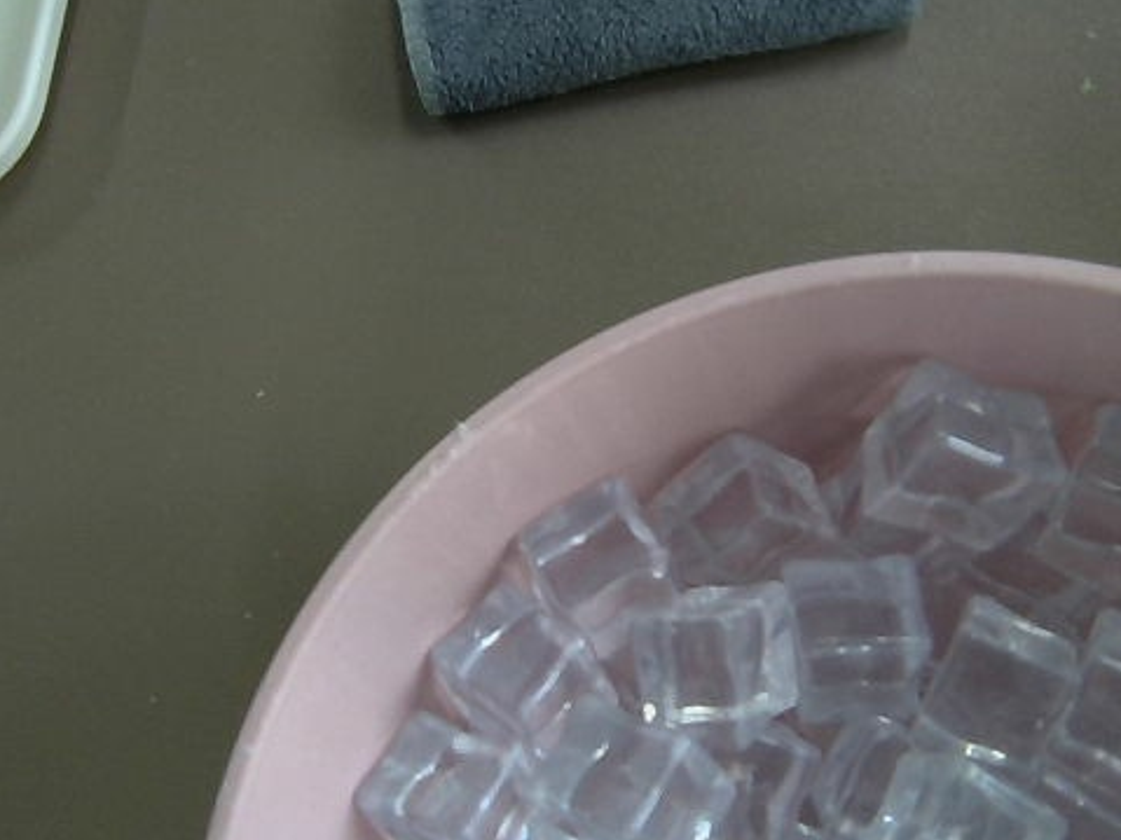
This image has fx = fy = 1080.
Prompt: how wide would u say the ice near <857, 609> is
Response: 0.022 m.

